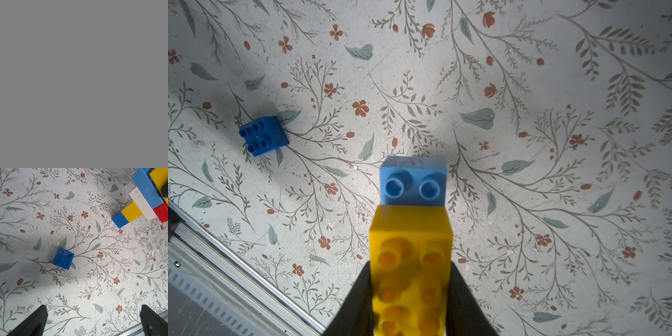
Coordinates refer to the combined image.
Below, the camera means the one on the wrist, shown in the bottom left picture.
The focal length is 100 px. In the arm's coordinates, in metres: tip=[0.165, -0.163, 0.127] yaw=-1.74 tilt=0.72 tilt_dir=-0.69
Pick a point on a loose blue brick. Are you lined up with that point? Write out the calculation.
Loose blue brick: at (63, 258)
Spot straight below the gripper: (70, 288)
Offset right in the image ≈ -0.018 m
Offset up in the image ≈ 0.055 m
Image right, in the arm's axes = (cos(yaw), sin(yaw)) = (cos(-1.74), sin(-1.74)) = (-0.168, -0.986)
Image up, in the arm's axes = (-sin(yaw), cos(yaw)) = (0.986, -0.168)
Move = offset right * image right + offset up * image up = -0.018 * (-0.168, -0.986) + 0.055 * (0.986, -0.168) = (0.057, 0.009) m
Target = tip + move = (0.165, -0.163) + (0.057, 0.009) = (0.222, -0.154) m
Length of the move = sqrt(0.057^2 + 0.009^2) = 0.058 m
Lined up (within 0.02 m)? 0.058 >= 0.02, so no
